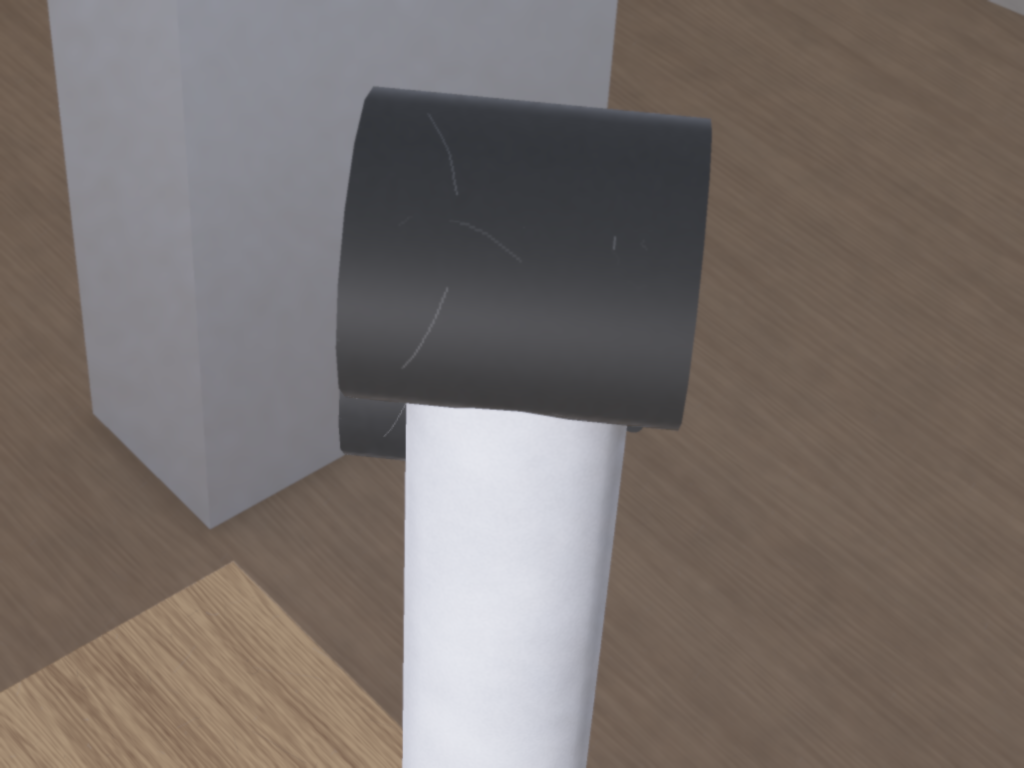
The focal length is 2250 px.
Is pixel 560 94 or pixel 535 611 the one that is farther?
pixel 560 94

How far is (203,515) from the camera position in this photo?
8.345 ft

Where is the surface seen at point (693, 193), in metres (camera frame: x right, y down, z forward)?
(0.035, -0.037, 0.439)

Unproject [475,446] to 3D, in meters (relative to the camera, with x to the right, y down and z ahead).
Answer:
(-0.008, 0.013, 0.477)

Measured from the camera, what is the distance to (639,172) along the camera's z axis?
440 millimetres

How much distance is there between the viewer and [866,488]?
8.691 feet

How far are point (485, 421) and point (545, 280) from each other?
0.046m

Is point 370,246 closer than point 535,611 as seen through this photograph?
Yes

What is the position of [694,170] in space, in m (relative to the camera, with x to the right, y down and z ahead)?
(0.036, -0.042, 0.441)

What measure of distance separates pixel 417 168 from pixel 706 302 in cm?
245.2

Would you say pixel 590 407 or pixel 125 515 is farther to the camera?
pixel 125 515

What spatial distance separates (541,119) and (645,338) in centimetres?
5.0

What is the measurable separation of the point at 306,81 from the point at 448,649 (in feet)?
5.742

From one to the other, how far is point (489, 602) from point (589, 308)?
0.104m

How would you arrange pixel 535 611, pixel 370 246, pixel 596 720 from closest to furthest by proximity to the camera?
pixel 370 246 → pixel 535 611 → pixel 596 720

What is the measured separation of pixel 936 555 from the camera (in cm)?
257.6

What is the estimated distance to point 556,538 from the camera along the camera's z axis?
500 millimetres

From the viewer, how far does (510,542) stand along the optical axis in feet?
1.634

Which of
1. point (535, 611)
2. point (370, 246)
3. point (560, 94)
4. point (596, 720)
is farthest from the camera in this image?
point (560, 94)

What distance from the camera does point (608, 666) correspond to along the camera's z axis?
7.984ft

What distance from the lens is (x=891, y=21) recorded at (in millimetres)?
3363

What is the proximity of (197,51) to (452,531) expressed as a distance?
5.481 feet

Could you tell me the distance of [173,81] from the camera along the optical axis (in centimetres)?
213.4
